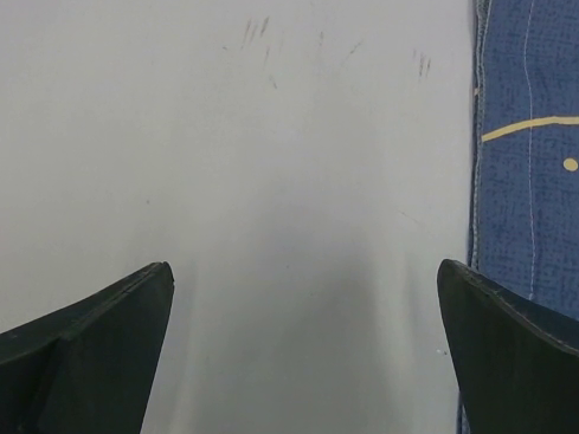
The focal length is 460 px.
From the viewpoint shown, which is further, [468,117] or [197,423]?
[468,117]

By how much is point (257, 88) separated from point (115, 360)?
0.162m

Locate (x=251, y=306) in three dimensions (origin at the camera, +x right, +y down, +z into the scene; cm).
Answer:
(-1.5, 3.6, 18.8)

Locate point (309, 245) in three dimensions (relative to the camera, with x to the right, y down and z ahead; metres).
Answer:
(0.009, 0.012, 0.198)

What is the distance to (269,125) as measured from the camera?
0.737 ft

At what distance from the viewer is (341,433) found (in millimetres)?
168

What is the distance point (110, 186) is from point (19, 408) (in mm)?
152

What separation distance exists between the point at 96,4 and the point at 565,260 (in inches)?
10.86

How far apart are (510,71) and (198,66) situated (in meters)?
0.160

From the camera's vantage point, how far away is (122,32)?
0.833ft

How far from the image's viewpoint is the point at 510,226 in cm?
19.7

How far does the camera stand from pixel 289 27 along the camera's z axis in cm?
25.2

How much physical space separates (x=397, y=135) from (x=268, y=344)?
11.4cm

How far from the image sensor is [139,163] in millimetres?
218

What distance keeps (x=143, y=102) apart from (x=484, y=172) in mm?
168

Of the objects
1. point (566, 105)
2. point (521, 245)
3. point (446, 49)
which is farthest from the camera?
point (446, 49)

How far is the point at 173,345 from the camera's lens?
7.19 inches

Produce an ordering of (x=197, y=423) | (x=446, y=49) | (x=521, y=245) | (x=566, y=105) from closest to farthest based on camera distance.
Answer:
(x=197, y=423) < (x=521, y=245) < (x=566, y=105) < (x=446, y=49)

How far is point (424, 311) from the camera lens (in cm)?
18.5

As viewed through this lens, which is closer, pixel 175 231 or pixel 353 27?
pixel 175 231

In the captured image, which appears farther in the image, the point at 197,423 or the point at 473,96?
the point at 473,96

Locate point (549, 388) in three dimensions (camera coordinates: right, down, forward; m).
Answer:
(0.046, 0.030, 0.080)

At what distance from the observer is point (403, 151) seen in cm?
21.7
